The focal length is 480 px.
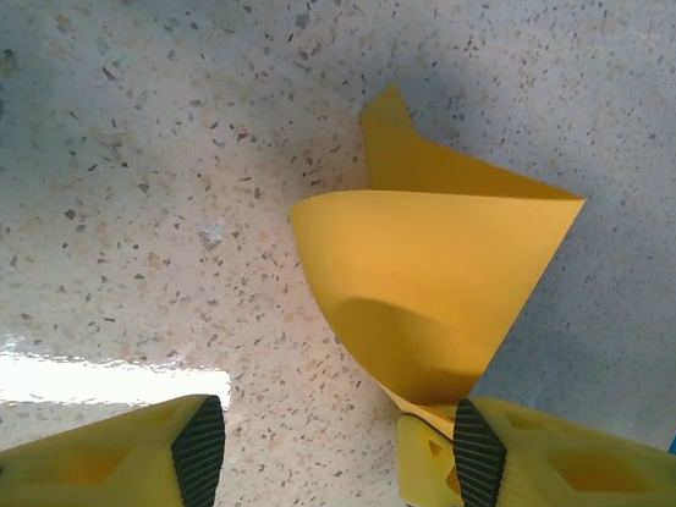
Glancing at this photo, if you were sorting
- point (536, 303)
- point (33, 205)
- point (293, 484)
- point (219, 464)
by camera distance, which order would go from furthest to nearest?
point (536, 303) > point (293, 484) > point (33, 205) > point (219, 464)

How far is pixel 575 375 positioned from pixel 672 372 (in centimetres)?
21.7

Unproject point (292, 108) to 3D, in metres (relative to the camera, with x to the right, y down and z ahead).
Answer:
(-0.014, -0.046, 0.150)

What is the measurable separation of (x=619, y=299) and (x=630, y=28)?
0.189m

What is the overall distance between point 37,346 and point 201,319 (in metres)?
0.046

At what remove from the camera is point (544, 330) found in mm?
295

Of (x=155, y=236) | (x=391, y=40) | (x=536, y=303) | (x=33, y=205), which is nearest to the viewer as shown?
(x=33, y=205)

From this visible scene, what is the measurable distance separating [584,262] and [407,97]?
188 millimetres

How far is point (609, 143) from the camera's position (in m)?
0.267

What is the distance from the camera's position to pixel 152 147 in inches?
5.10

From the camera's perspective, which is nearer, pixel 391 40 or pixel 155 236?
pixel 155 236

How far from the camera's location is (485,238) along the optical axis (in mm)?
141

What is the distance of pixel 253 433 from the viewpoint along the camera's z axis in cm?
18.5

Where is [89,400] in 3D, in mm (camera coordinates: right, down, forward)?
(-75, 44, 143)

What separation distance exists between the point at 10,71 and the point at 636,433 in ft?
1.864

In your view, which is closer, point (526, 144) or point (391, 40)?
point (391, 40)

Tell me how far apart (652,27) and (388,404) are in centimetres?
24.5

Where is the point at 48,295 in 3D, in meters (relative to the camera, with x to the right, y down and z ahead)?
(-0.078, 0.011, 0.127)

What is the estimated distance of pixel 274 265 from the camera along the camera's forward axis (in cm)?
16.6

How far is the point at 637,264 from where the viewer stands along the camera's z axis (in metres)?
0.344

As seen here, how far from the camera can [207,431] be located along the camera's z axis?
0.277ft

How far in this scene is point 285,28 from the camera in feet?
0.459

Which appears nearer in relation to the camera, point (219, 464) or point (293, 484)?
point (219, 464)
